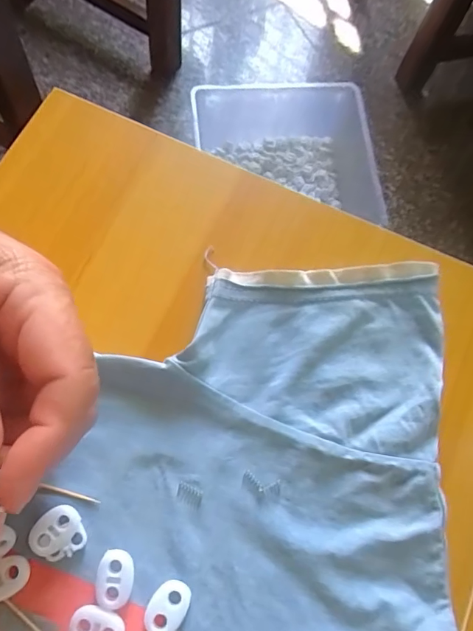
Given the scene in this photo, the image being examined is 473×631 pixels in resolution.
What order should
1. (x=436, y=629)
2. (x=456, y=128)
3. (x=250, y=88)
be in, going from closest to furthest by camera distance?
(x=436, y=629) < (x=250, y=88) < (x=456, y=128)

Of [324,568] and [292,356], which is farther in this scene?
[292,356]

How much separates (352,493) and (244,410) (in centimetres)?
6.0

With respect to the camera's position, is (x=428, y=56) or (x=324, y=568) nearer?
(x=324, y=568)

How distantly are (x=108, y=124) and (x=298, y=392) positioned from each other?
0.600 feet

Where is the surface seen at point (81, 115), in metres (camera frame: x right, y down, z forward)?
(-0.089, -0.111, 0.265)

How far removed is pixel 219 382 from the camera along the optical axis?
0.21 m

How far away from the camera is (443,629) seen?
17.2cm

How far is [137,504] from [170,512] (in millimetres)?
15

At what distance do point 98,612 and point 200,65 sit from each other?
3.640 ft

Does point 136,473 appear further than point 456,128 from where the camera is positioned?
No

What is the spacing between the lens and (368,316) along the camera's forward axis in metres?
0.23

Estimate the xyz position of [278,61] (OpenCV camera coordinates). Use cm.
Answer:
(9.0, -55.9, 108.9)

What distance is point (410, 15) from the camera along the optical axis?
1147mm

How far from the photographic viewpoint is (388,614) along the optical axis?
173 millimetres

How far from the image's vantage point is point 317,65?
3.599ft

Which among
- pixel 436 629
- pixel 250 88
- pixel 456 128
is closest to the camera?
pixel 436 629

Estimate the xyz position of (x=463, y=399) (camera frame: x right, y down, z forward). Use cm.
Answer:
(12.4, 4.7, 24.5)

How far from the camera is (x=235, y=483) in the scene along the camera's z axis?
0.19 m

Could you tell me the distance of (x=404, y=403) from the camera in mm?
210

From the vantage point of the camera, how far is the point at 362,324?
0.735 ft

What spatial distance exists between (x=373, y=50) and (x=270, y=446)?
3.781 ft

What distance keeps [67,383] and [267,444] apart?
10.4cm
